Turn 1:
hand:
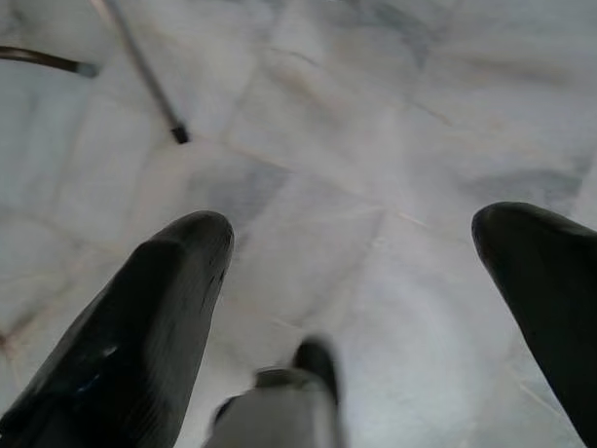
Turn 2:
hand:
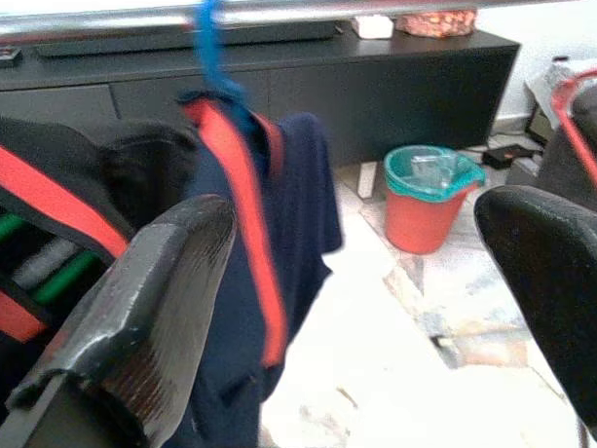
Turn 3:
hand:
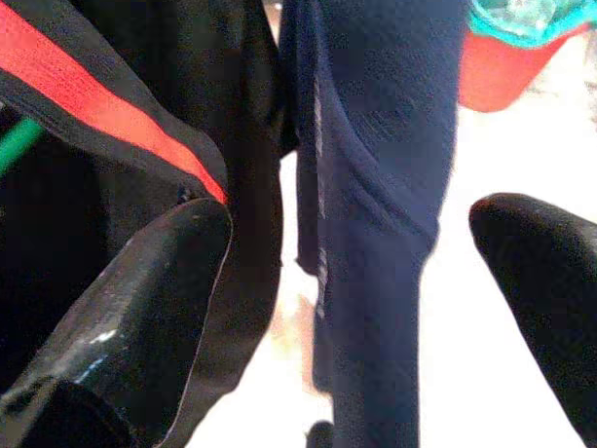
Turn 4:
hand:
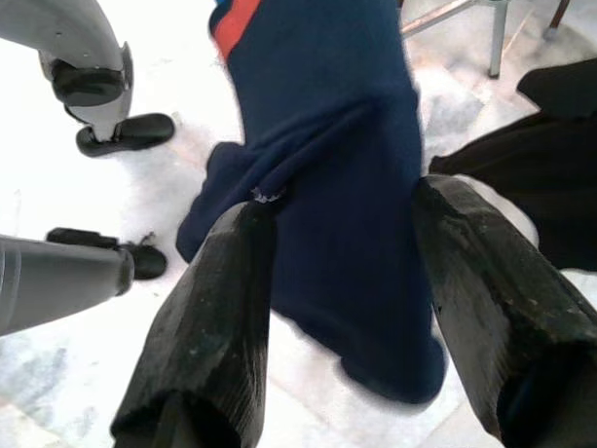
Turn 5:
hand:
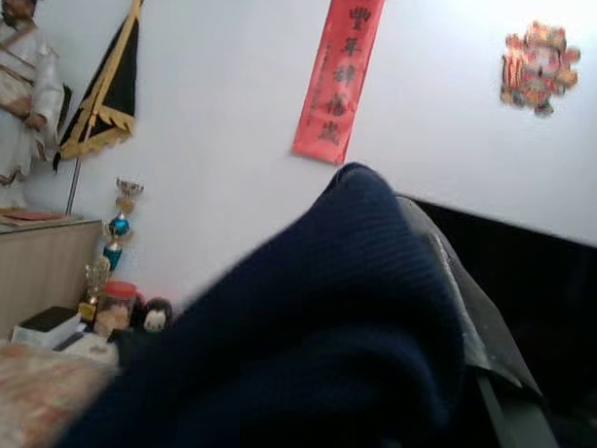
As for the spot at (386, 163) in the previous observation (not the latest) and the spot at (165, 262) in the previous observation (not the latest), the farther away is the spot at (165, 262) in the previous observation (not the latest).
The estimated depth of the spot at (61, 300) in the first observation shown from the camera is 683 millimeters.
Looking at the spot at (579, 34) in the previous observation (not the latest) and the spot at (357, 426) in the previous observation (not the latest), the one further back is the spot at (579, 34) in the previous observation (not the latest).
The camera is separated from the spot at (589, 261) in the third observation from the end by 65 millimeters.
